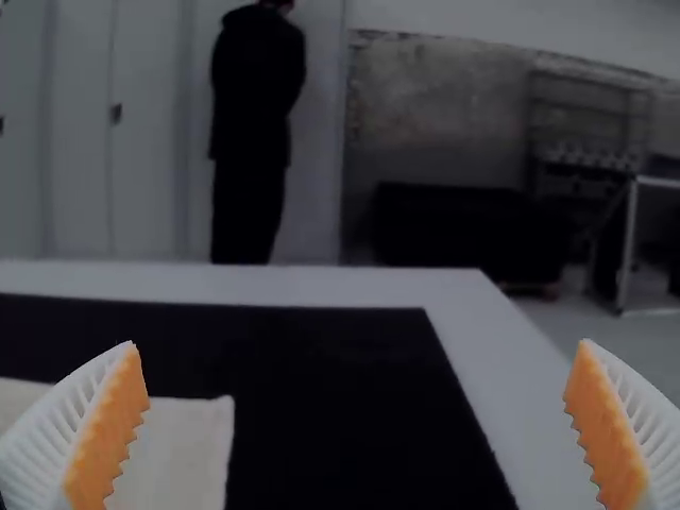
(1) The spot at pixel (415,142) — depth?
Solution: 411.7cm.
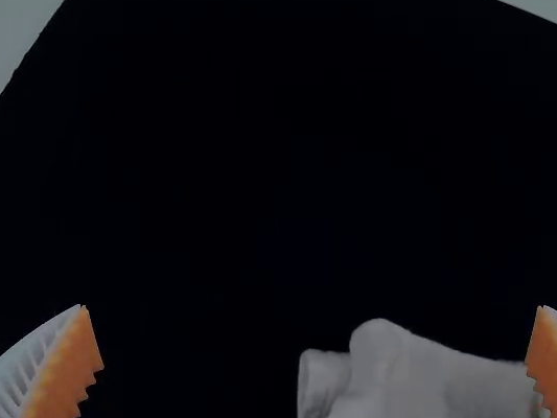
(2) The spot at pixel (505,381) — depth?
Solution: 34.8cm.
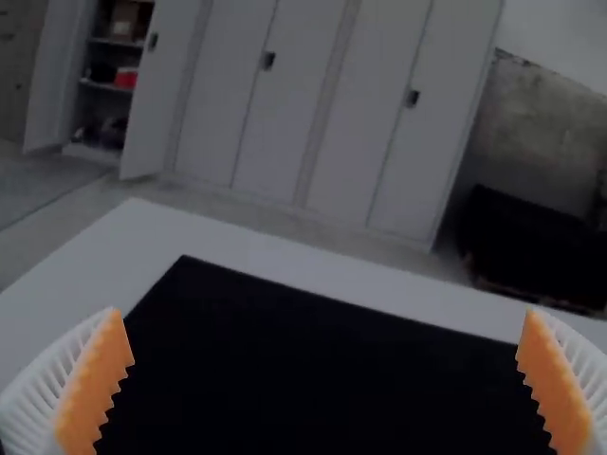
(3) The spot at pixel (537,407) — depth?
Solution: 71.8cm.
